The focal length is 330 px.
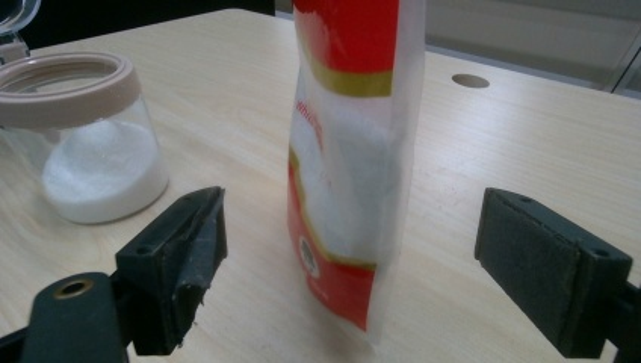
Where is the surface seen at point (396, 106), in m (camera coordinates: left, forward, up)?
(-0.020, 0.086, 0.020)

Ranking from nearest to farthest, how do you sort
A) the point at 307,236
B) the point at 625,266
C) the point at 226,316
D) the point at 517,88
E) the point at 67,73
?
the point at 625,266
the point at 307,236
the point at 226,316
the point at 67,73
the point at 517,88

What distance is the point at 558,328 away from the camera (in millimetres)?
69

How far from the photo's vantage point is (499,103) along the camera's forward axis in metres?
0.370

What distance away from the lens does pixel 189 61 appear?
0.464 metres

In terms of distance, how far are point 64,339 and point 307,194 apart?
0.103 meters

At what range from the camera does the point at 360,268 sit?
0.418 feet

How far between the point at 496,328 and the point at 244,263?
14.6 centimetres

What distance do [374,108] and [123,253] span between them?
2.65 inches

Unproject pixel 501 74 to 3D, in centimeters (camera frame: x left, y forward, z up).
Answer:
(-24.1, 43.5, 14.2)

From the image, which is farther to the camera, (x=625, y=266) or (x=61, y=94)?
(x=61, y=94)

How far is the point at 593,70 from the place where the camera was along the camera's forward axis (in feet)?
3.765

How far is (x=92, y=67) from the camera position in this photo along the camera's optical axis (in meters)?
0.216

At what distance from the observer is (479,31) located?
131.3 centimetres

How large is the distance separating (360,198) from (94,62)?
0.212m

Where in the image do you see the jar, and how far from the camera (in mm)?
[82,144], 189 mm

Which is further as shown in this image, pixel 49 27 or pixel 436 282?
pixel 49 27

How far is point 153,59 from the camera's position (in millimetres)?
470
